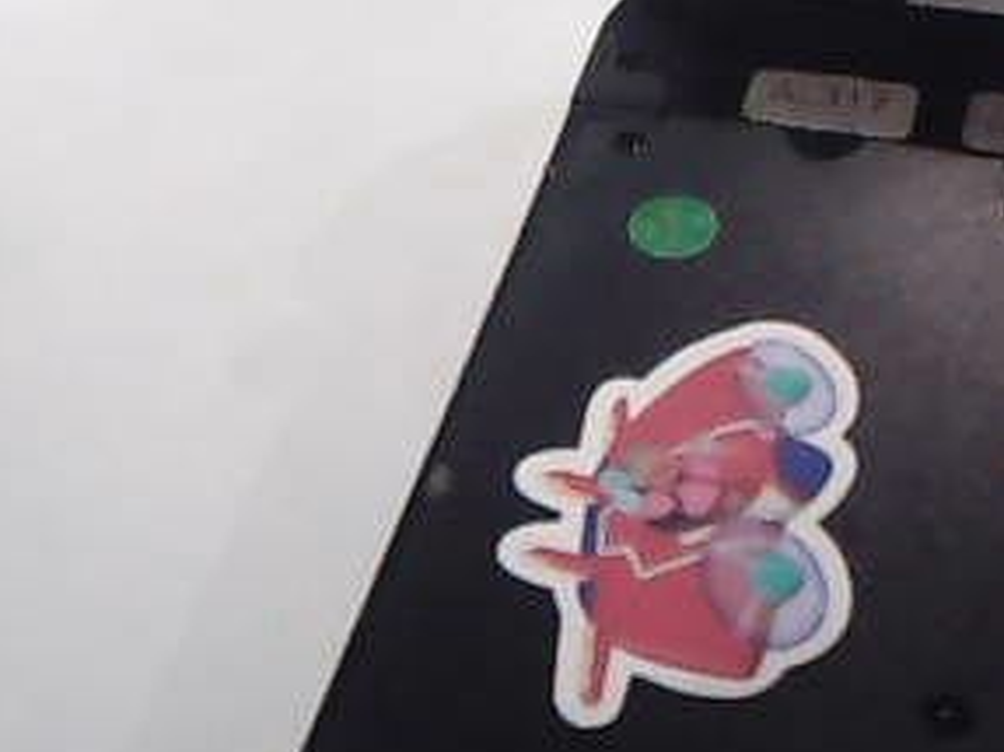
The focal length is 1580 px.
Is the cartoon sticker near (690, 564) more than 2 inches wide, edge to edge? Answer in JSON.
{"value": false}

The cartoon sticker near (690, 564) is how far from the camera? (in inches) Answer in JSON.
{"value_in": 6.0}

